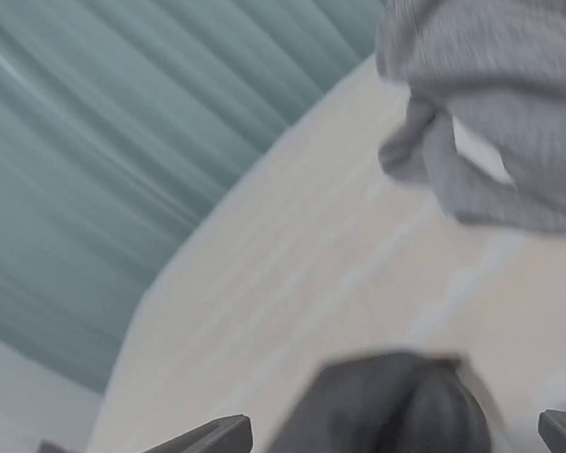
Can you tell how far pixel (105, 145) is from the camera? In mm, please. The depth is 1329 millimeters.
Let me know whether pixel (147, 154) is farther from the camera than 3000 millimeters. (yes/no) no
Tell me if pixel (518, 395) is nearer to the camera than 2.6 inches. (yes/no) no
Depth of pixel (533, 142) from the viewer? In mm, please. I'd say 103 millimeters.
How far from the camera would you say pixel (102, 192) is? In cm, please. I'd say 142.1 centimeters.
